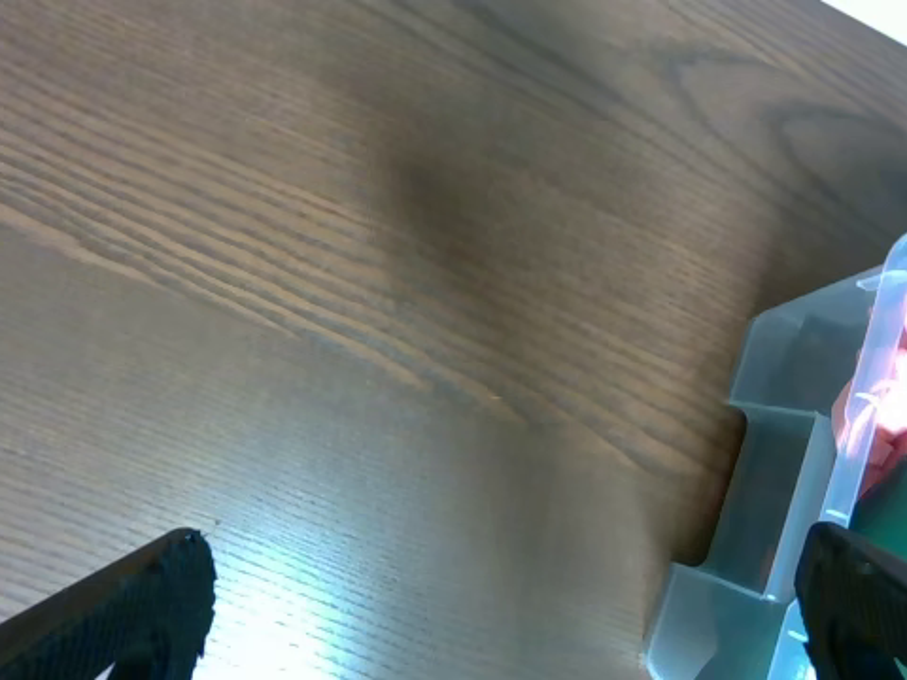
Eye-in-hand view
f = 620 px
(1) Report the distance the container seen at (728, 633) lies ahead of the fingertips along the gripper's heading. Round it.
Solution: 14 centimeters
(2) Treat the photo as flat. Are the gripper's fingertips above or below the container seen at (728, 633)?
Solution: Above
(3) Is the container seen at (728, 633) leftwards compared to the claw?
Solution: No
